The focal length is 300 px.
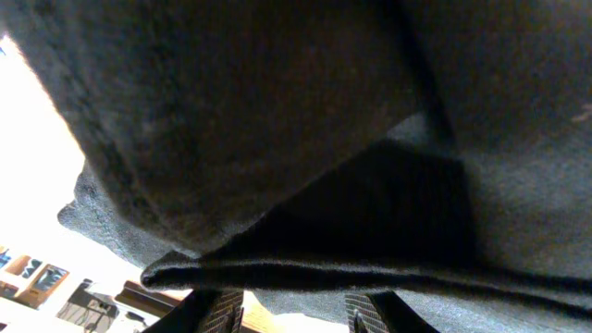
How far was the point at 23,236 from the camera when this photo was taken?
0.278 metres

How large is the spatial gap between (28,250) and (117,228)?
11.73 inches

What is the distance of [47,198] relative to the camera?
194 millimetres

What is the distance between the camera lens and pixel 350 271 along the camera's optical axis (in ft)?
0.252

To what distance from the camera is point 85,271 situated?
1.022ft

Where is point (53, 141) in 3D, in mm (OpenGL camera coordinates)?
(-115, 12, -140)

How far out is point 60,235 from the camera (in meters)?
0.243

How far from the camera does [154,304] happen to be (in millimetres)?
280

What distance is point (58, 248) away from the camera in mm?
274

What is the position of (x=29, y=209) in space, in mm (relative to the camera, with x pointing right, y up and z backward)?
(-197, -31, -218)

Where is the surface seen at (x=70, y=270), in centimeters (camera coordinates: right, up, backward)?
(-24.8, -11.3, -32.6)

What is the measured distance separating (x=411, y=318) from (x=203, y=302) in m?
0.043

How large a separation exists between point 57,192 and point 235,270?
0.166m

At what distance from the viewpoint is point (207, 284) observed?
0.238 feet

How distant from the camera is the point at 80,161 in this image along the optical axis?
0.146 metres
